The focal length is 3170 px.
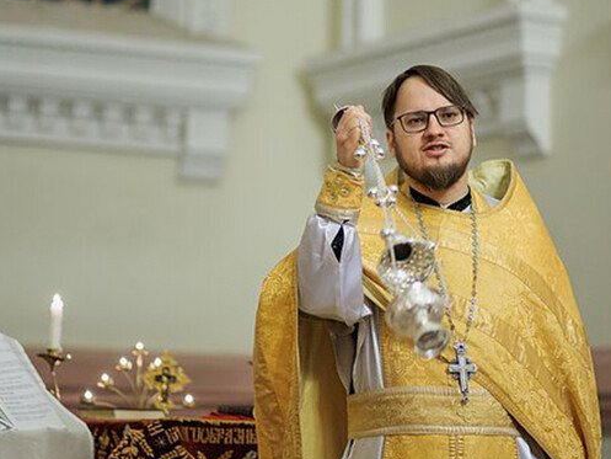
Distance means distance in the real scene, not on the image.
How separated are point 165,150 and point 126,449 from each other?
5322 mm

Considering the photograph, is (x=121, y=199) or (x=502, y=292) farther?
(x=121, y=199)

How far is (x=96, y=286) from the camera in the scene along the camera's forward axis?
557 inches

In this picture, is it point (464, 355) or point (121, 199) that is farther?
point (121, 199)

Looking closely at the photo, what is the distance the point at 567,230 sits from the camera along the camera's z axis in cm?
1255

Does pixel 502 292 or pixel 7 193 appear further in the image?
pixel 7 193

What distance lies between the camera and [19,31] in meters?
13.9

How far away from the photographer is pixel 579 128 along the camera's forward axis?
12586 millimetres

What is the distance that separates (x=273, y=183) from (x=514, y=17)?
2403mm

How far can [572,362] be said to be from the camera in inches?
318

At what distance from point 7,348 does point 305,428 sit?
2372 millimetres

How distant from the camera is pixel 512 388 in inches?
305

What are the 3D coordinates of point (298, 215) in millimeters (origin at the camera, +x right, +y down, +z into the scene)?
(-35, -64, 14899)

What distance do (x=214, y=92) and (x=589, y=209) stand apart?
2.51 metres

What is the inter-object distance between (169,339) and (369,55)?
156 centimetres

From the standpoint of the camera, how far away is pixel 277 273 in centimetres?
796

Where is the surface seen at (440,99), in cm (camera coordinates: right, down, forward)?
(34, -33, 798)

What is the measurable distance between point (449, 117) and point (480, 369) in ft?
2.18

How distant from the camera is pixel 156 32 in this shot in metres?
14.6

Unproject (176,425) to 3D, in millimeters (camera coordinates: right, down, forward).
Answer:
(-372, 564, 9138)

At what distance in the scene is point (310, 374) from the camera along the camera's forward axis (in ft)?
26.7
